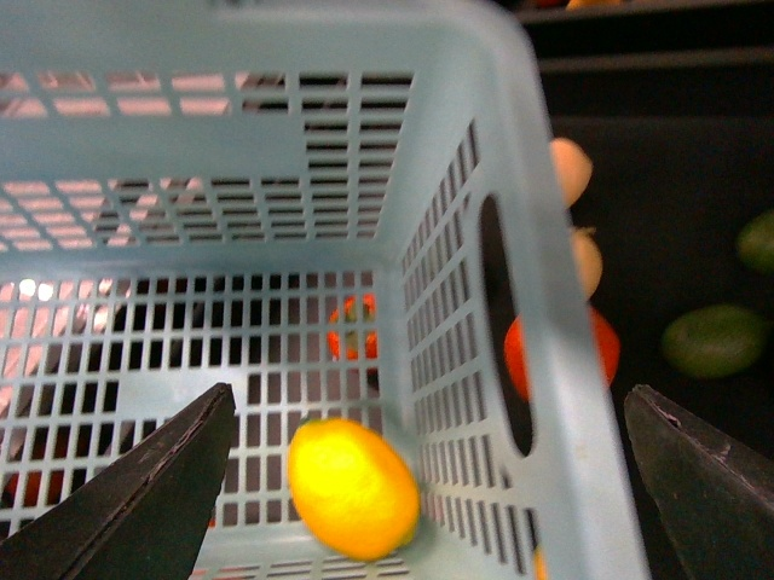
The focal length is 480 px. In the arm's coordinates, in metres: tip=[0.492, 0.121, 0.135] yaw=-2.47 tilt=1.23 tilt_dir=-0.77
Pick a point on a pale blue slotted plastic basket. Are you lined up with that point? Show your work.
Pale blue slotted plastic basket: pixel (570, 363)
Where the gripper would land if lowered vertically: (506, 540)
Gap right in the picture ≈ 0.035 m
Gap up in the picture ≈ 0.034 m
Picture right, in the arm's axes = (cos(yaw), sin(yaw)) = (cos(-2.47), sin(-2.47)) = (-0.783, -0.622)
Picture up, in the arm's axes = (-sin(yaw), cos(yaw)) = (0.622, -0.783)
Move = gap right × picture right + gap up × picture up = 0.035 × (-0.783, -0.622) + 0.034 × (0.622, -0.783) = (-0.006, -0.048) m
Target = tip + move = (0.492, 0.121) + (-0.006, -0.048) = (0.486, 0.073) m
Length of the move = √((-0.006)² + (-0.048)²) = 0.048 m
Lined up (within 0.02 m)? 0.048 ≥ 0.02, so no
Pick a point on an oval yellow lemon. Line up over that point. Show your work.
Oval yellow lemon: pixel (353, 488)
Where the gripper would land if lowered vertically: (506, 540)
Gap right in the picture ≈ -0.083 m
Gap up in the picture ≈ 0.038 m
Picture right, in the arm's axes = (cos(yaw), sin(yaw)) = (cos(-2.47), sin(-2.47)) = (-0.783, -0.622)
Picture up, in the arm's axes = (-sin(yaw), cos(yaw)) = (0.622, -0.783)
Move = gap right × picture right + gap up × picture up = -0.083 × (-0.783, -0.622) + 0.038 × (0.622, -0.783) = (0.089, 0.022) m
Target = tip + move = (0.492, 0.121) + (0.089, 0.022) = (0.581, 0.143) m
Length of the move = √(0.089² + 0.022²) = 0.092 m
Lined up to begin with (within 0.02 m)? 0.092 ≥ 0.02, so no
